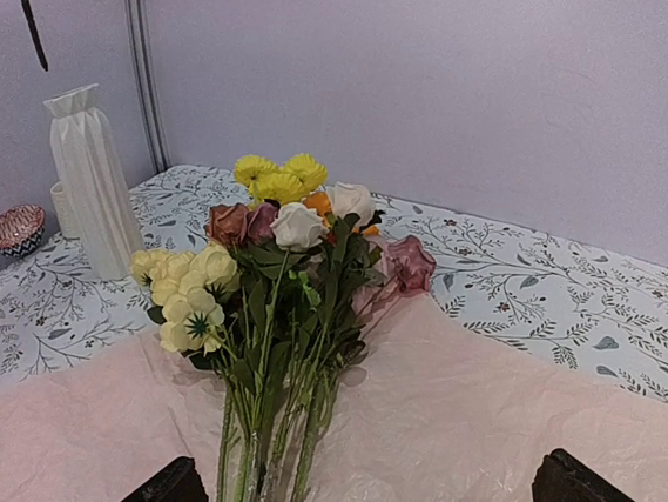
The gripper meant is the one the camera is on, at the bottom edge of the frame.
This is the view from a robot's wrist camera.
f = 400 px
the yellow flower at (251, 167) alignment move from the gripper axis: 12.8 centimetres left, then 1.6 centimetres up
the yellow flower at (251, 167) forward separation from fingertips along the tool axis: 38.3 centimetres
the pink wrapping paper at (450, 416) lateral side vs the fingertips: right
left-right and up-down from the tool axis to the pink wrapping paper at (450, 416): 6.6 centimetres right, then 13.5 centimetres down
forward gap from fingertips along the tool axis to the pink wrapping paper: 15.6 centimetres
